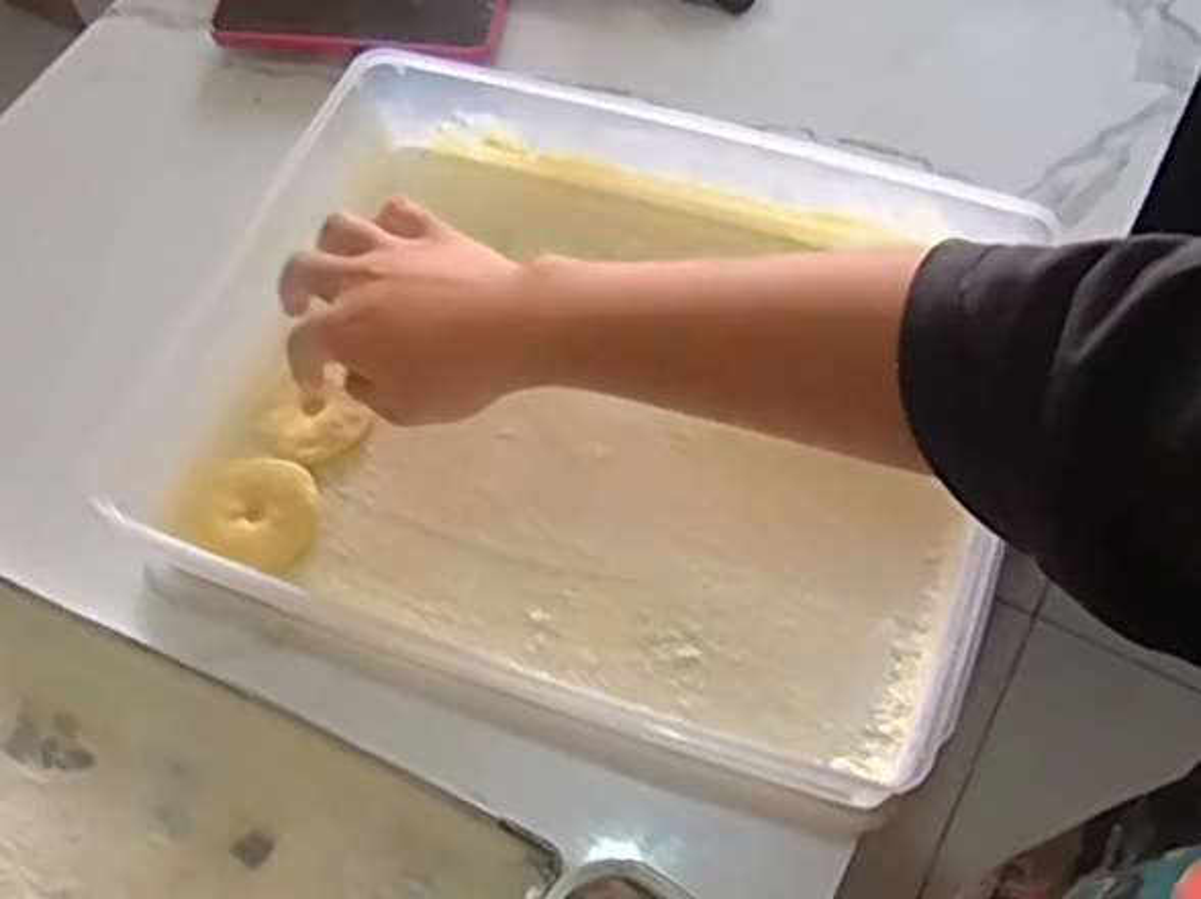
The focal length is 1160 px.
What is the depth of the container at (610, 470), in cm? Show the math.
Edge pixels: (172, 347), (997, 573)
Physical size ≈ 39.8 cm
Size in pixels = √((997 − 172)² + (573 − 347)²) = 855 px
Depth = focal length × physical size / size in pixels = 1160 × 39.8 / 855 = 54.0 cm
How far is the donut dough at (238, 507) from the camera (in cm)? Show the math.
Edge pixels: (184, 492), (314, 540)
Physical size ≈ 6.6 cm
Size in pixels = √((314 − 184)² + (540 − 492)²) = 139 px
Depth = focal length × physical size / size in pixels = 1160 × 6.6 / 139 = 55.1 cm
